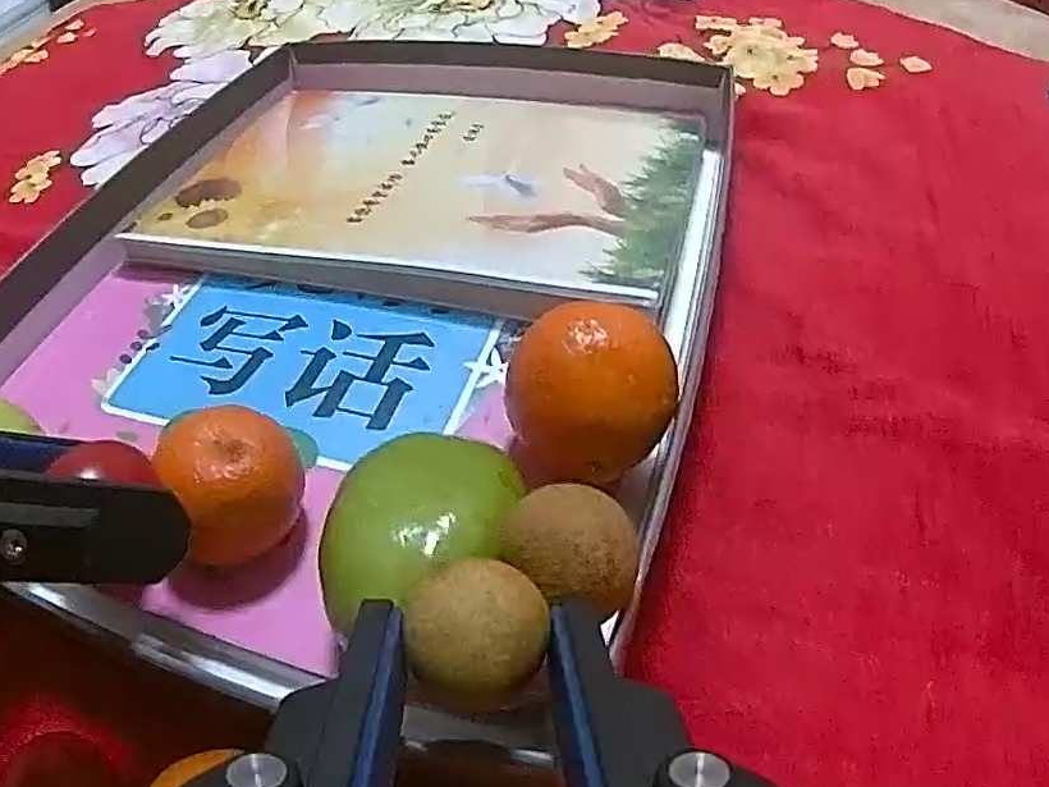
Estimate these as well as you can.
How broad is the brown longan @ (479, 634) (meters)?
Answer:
It measures about 0.021 meters.
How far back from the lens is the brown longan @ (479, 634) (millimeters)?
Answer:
Roughly 110 millimeters.
